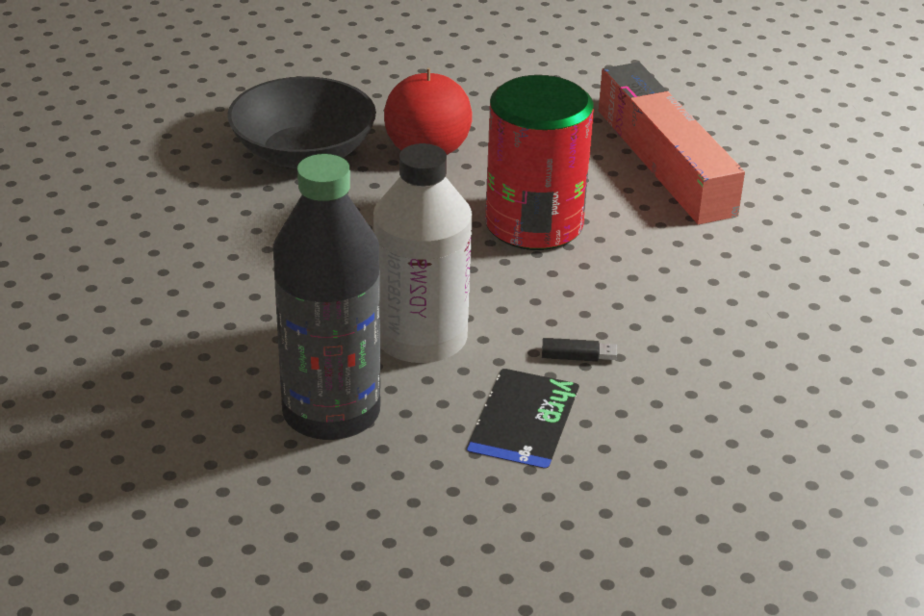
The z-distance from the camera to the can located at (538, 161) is 45.1 inches.
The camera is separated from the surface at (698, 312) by 44.9 inches.
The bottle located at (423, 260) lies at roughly 40.9 inches from the camera.
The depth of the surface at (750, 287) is 45.9 inches.
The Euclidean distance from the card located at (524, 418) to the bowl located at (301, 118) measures 15.6 inches.
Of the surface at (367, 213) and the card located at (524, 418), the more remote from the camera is the surface at (367, 213).
